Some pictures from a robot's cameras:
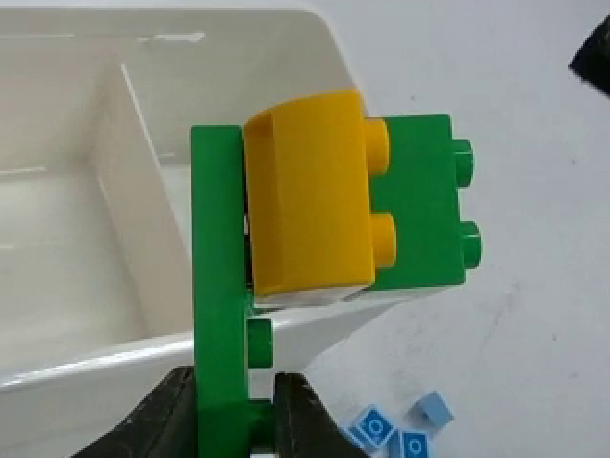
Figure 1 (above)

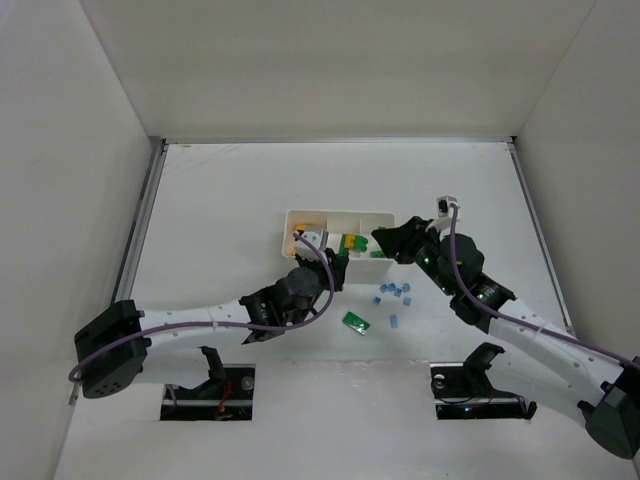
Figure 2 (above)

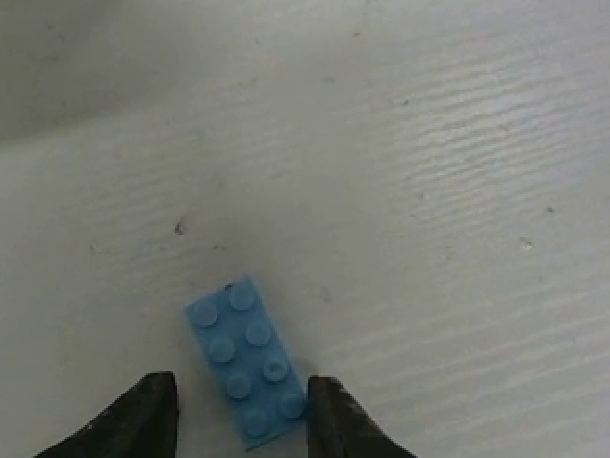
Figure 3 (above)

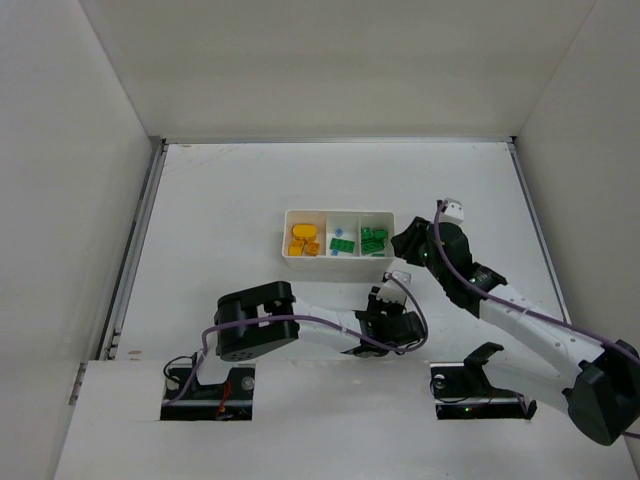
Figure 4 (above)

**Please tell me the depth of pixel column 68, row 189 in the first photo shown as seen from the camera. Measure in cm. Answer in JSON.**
{"value_cm": 34.2}

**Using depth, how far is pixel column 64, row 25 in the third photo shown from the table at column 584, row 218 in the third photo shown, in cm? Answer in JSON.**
{"value_cm": 12.0}

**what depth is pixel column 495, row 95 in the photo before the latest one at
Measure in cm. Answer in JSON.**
{"value_cm": 16.9}

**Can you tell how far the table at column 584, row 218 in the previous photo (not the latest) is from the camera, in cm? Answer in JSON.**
{"value_cm": 16.5}

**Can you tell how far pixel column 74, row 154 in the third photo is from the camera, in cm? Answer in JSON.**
{"value_cm": 16.1}

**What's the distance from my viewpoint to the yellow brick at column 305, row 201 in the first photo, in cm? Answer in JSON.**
{"value_cm": 11.6}

